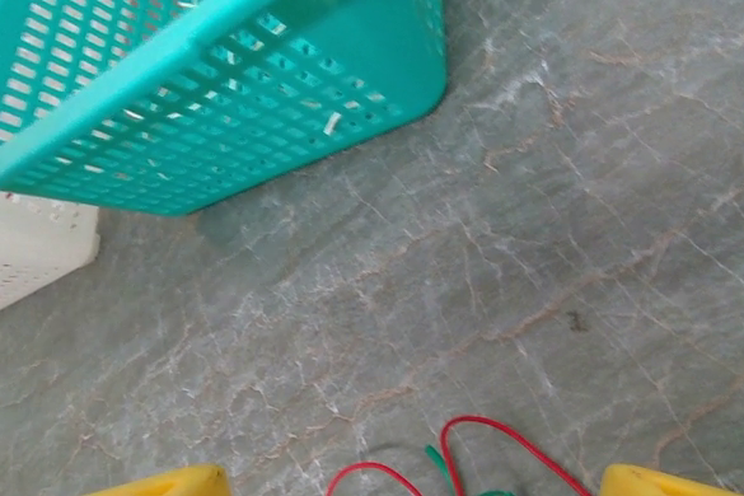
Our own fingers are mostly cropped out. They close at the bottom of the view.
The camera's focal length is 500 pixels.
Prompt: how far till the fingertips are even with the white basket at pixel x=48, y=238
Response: 9.1 inches

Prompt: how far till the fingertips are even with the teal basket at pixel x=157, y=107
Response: 4.6 inches

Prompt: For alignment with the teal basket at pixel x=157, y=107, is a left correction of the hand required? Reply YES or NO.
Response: YES

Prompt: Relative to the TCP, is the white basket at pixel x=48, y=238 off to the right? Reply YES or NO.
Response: NO

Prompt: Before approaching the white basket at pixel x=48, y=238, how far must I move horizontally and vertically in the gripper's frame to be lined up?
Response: left 9.1 inches, down 1.1 inches

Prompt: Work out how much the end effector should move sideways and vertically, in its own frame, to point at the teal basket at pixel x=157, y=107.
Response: left 3.5 inches, up 2.3 inches

